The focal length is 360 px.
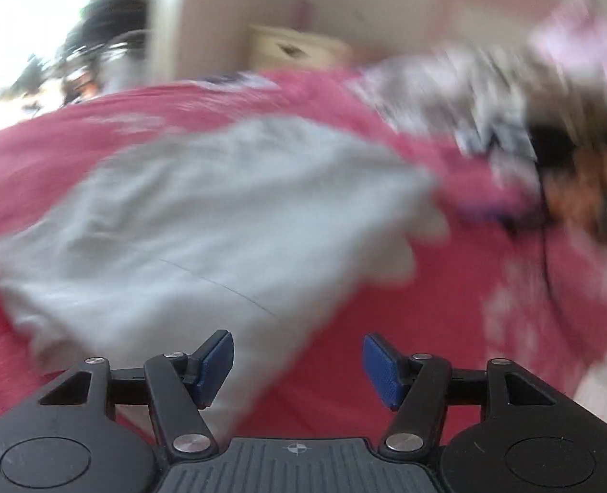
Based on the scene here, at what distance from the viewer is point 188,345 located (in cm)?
20.0

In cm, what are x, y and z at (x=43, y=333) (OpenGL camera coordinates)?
(-16.3, -5.3, -18.0)

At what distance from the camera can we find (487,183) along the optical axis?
517mm

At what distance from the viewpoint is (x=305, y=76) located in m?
0.855

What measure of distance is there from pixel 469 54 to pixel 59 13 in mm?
2257

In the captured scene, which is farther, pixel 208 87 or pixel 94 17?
pixel 94 17

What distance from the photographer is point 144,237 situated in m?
0.265

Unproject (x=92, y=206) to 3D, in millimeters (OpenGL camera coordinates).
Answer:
(-186, 36, -281)

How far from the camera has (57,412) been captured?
0.062 metres

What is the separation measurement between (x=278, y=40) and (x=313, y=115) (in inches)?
42.57

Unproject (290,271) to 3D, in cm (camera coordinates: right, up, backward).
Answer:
(-1.0, -1.8, -26.0)

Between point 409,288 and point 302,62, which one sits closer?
point 409,288

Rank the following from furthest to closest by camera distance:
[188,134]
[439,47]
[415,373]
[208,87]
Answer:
[439,47]
[208,87]
[188,134]
[415,373]

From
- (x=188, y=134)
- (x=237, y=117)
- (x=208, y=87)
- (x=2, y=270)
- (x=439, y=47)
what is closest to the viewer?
(x=2, y=270)

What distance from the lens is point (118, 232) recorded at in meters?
0.264

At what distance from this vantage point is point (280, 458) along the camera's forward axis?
0.194 ft

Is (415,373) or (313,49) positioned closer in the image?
(415,373)

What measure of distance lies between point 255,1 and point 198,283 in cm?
175.0

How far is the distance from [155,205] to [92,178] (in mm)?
89

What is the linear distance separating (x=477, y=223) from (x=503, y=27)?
1.233 metres

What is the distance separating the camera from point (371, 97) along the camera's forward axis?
0.721 metres

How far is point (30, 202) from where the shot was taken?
11.79 inches

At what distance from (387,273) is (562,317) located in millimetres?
194
